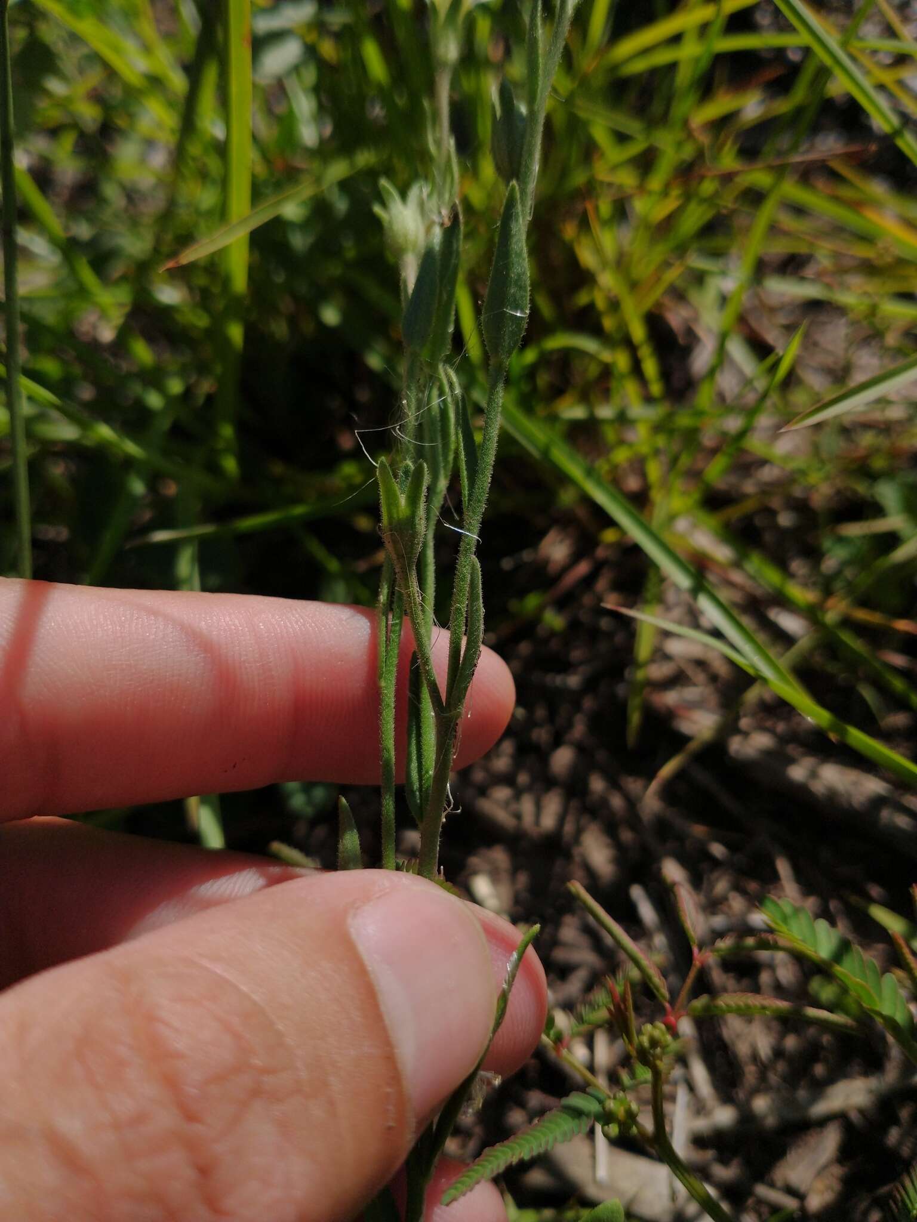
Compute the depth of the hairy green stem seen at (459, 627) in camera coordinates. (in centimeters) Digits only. 9.7
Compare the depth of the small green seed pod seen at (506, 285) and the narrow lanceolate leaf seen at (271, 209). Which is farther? narrow lanceolate leaf
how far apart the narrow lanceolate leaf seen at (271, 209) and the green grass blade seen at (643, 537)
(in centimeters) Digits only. 4.9
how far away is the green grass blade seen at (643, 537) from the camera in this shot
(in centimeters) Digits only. 12.1
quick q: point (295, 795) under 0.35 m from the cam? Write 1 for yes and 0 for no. 1
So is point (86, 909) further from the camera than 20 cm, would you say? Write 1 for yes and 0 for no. 0
